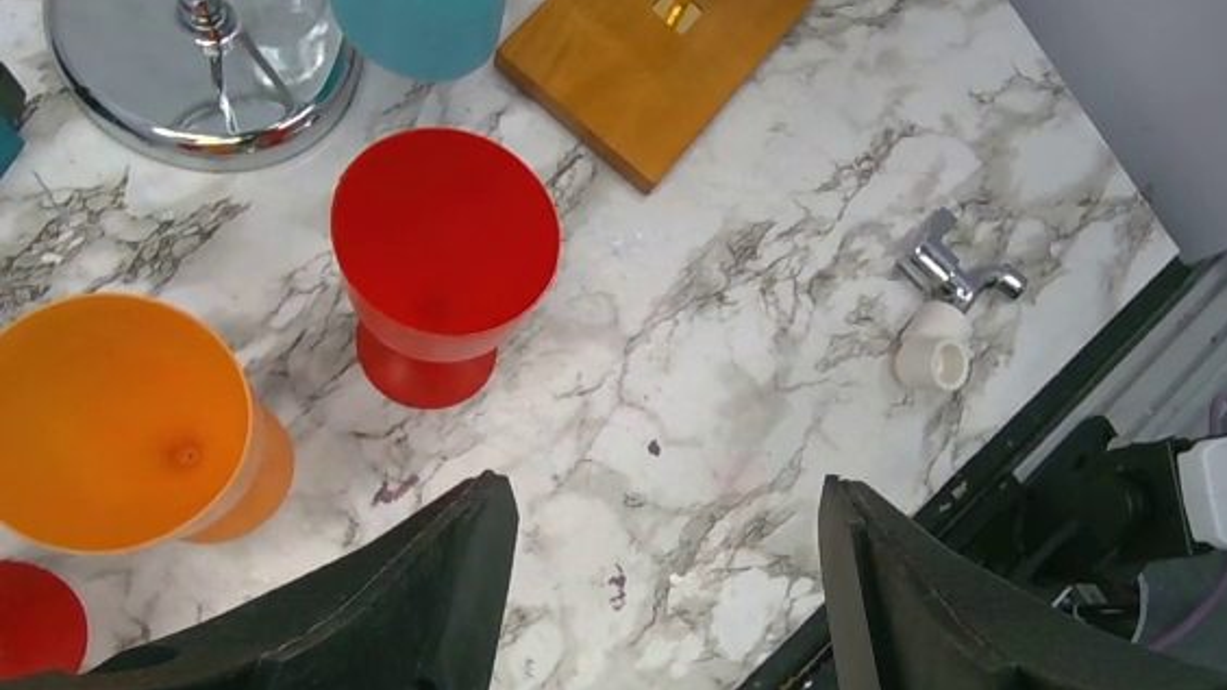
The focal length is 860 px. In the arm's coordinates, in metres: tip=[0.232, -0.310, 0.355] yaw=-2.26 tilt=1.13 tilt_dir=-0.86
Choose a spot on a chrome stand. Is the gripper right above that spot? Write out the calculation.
Chrome stand: pixel (196, 42)
Spot straight below the gripper: (474, 561)
Offset right in the picture: about -0.160 m
Offset up in the picture: about 0.260 m
Picture right, in the arm's axes = (cos(yaw), sin(yaw)) = (cos(-2.26), sin(-2.26)) = (-0.636, -0.772)
Picture up, in the arm's axes = (-sin(yaw), cos(yaw)) = (0.772, -0.636)
Move = offset right * picture right + offset up * picture up = -0.160 * (-0.636, -0.772) + 0.260 * (0.772, -0.636) = (0.302, -0.042) m
New position = tip + move = (0.232, -0.310) + (0.302, -0.042) = (0.534, -0.352) m
Length of the move = sqrt(0.302^2 + (-0.042)^2) = 0.305 m
Lined up (within 0.02 m)? 0.305 >= 0.02, so no
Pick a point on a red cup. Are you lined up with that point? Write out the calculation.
Red cup: pixel (447, 229)
Spot straight below the gripper: (474, 561)
Offset right in the picture: about -0.032 m
Offset up in the picture: about 0.121 m
Picture right, in the arm's axes = (cos(yaw), sin(yaw)) = (cos(-2.26), sin(-2.26)) = (-0.636, -0.772)
Picture up, in the arm's axes = (-sin(yaw), cos(yaw)) = (0.772, -0.636)
Move = offset right * picture right + offset up * picture up = -0.032 * (-0.636, -0.772) + 0.121 * (0.772, -0.636) = (0.114, -0.052) m
New position = tip + move = (0.232, -0.310) + (0.114, -0.052) = (0.346, -0.362) m
Length of the move = sqrt(0.114^2 + (-0.052)^2) = 0.125 m
Lined up (within 0.02 m)? 0.125 >= 0.02, so no
